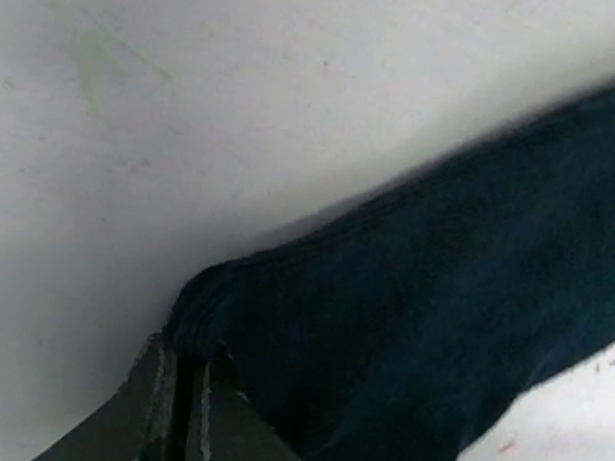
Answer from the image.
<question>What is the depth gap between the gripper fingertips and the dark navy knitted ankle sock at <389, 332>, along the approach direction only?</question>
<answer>0.013 m</answer>
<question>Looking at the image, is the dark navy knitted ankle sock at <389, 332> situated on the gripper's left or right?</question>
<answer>right</answer>
